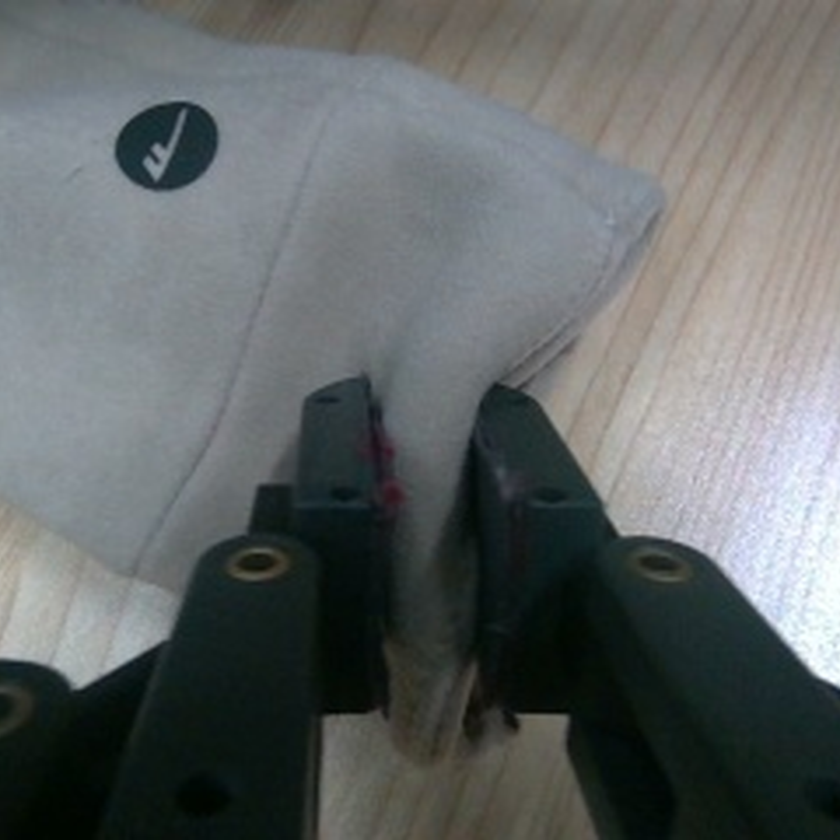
Prompt: Can I get the width of the small dark round badge at column 169, row 134?
a. 51mm b. 19mm c. 31mm
Response: b

Prompt: how far away is the white cloth at column 82, row 323 from the small dark round badge at column 169, row 134
a. 19mm b. 39mm
Response: b

